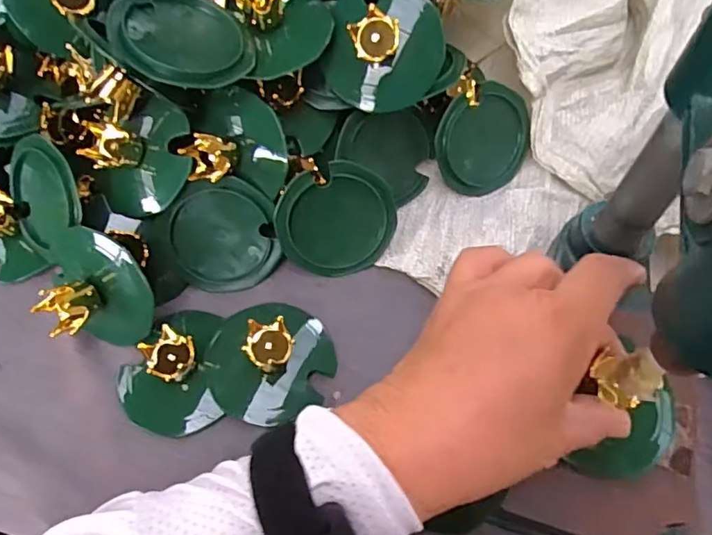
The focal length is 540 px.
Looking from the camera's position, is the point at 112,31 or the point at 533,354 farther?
the point at 112,31

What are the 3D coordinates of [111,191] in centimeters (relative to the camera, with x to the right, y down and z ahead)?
(-14.9, -4.6, 33.3)

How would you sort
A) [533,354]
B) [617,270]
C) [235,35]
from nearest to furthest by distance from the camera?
[533,354] → [617,270] → [235,35]

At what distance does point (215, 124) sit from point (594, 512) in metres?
0.301

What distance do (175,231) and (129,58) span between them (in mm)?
105

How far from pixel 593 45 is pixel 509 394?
0.325 metres

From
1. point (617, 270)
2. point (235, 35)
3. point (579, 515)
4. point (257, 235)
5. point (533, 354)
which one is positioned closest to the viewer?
point (533, 354)

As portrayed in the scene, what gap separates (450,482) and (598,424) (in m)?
0.086

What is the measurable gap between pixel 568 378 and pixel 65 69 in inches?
14.89

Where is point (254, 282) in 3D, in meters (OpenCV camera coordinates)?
(-0.067, 0.010, 0.356)

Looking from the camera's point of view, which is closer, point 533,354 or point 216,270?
point 533,354

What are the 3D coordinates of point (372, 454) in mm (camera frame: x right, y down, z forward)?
(6, 68, 198)

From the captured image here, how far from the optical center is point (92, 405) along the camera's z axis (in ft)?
1.035

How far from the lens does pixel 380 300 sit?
350 millimetres

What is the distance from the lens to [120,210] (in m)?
0.340

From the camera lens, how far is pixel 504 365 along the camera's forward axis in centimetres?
20.0

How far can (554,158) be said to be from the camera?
0.380 meters

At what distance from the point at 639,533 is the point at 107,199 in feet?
1.129

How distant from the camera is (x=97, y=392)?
32.2 cm

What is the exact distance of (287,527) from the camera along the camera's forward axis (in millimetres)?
193

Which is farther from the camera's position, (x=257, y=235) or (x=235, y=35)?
(x=257, y=235)

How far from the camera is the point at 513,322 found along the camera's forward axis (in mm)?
205

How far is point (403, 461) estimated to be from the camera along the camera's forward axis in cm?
19.6
